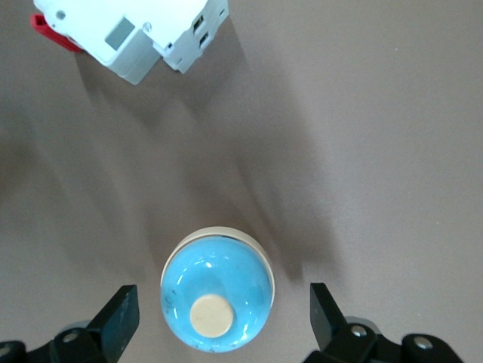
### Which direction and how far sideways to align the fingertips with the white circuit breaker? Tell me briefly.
Maybe 1.6 inches left.

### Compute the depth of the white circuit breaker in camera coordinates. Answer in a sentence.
Its depth is about 5.1 inches.

